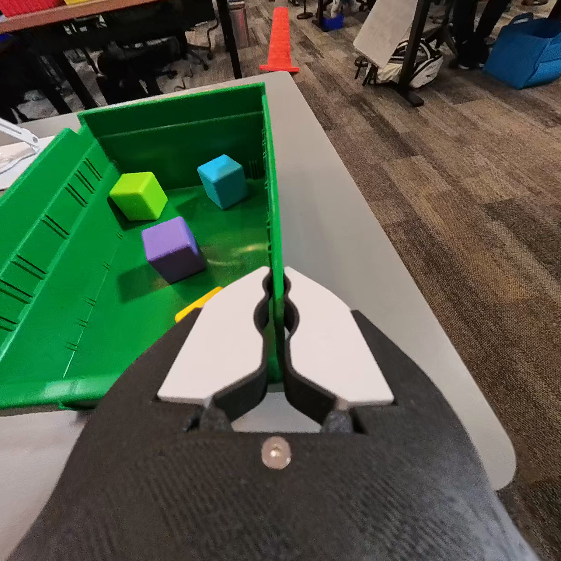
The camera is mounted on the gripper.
* **the purple cube at pixel column 172, row 248 camera range (cm):** 22
* **camera range to the point at column 136, row 301 (cm):** 24
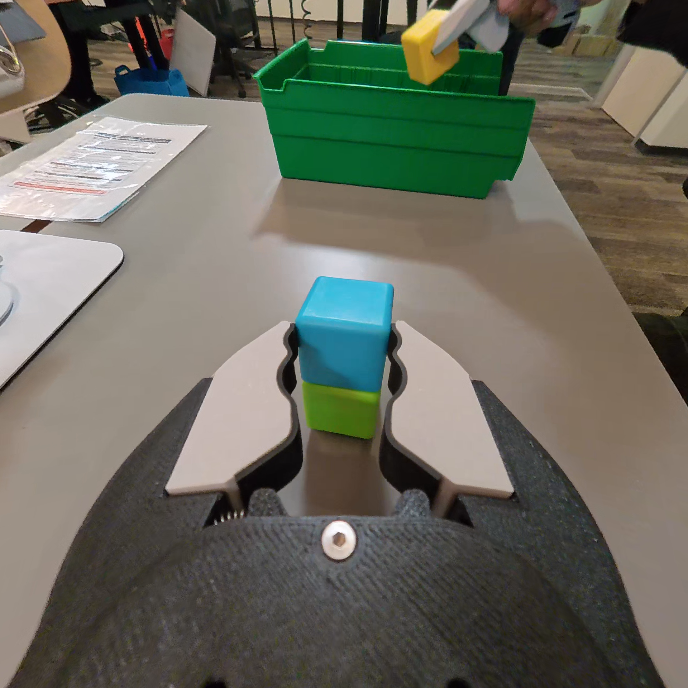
* **the grey table at pixel column 465, row 279 camera range (cm):** 27
* **camera range to the yellow cube at pixel column 426, row 56 (cm):** 30
